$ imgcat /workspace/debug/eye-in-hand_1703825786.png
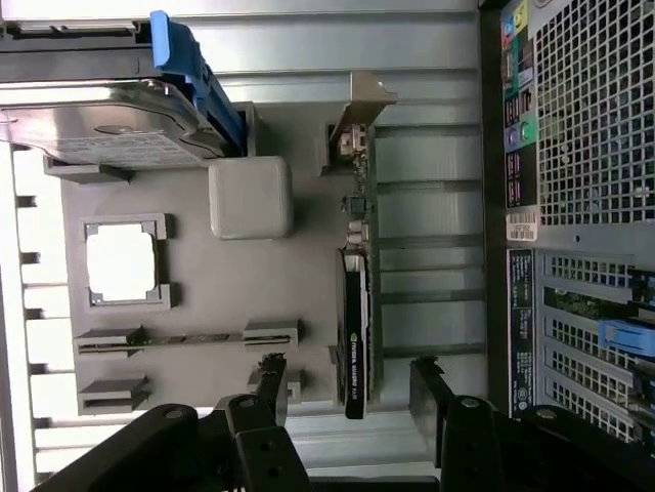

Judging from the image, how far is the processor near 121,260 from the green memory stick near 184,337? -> Somewhere around 66 millimeters.
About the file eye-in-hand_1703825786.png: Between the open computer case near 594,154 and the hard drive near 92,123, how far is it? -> approx 222 millimeters
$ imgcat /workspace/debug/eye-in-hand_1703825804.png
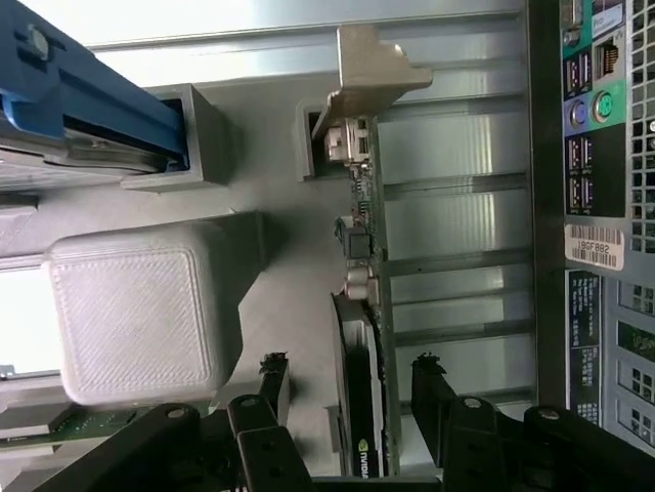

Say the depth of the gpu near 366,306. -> 141 millimeters from the camera.
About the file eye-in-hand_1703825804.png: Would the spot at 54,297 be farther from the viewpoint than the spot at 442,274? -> No.
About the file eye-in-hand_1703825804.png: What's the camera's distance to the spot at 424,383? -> The depth is 129 millimeters.
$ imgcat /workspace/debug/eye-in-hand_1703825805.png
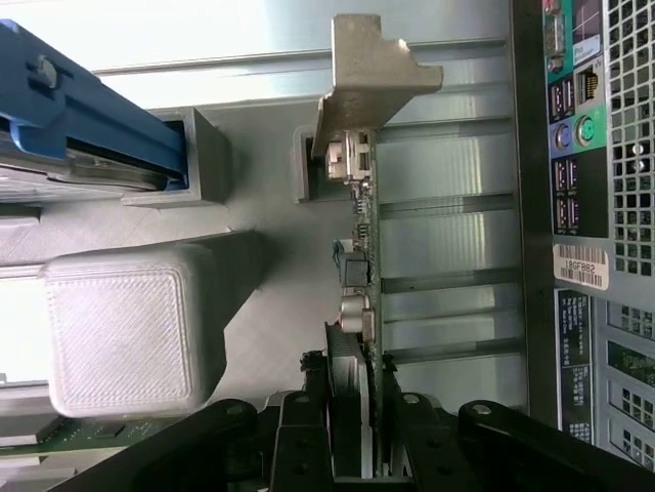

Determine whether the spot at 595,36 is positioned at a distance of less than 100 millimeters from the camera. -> No.
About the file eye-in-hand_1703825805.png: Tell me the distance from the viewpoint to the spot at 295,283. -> Roughly 211 millimeters.
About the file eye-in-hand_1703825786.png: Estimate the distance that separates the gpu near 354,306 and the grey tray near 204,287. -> roughly 124 millimeters
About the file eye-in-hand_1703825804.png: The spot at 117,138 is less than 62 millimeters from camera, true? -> No.
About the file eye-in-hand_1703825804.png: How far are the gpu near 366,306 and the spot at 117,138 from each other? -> I'd say 93 millimeters.
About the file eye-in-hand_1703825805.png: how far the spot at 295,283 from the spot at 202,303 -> It comes to 140 millimeters.
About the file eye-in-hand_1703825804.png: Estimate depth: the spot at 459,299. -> Looks like 217 millimeters.
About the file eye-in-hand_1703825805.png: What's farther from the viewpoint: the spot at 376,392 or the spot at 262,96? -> The farther one is the spot at 262,96.
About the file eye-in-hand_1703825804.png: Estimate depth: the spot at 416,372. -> Maybe 142 millimeters.
